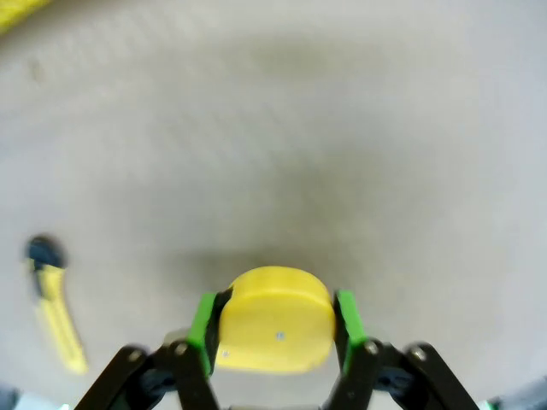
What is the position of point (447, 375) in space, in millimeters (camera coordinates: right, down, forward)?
(56, 52, 78)

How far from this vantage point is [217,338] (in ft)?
0.42

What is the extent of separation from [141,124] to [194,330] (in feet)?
0.33

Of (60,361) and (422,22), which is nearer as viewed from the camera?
(422,22)

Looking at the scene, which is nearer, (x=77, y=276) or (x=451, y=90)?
(x=451, y=90)

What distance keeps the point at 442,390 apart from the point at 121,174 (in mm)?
172

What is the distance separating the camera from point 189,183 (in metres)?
0.15

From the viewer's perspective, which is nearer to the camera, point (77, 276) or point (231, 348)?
point (231, 348)

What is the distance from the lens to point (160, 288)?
18.2cm

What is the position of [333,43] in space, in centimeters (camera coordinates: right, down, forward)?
(2.7, -7.7, 12.4)

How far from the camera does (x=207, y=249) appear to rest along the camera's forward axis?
0.17 metres

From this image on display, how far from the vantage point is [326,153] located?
14.5 cm

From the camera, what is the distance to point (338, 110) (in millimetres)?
137

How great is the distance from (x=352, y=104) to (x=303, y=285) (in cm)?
8.5

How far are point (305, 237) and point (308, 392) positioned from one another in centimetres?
14.6

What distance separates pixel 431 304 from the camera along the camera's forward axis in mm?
182

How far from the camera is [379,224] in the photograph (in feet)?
0.52

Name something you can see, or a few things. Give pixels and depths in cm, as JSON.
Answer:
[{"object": "tape measure", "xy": [275, 319], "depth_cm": 12.5}]
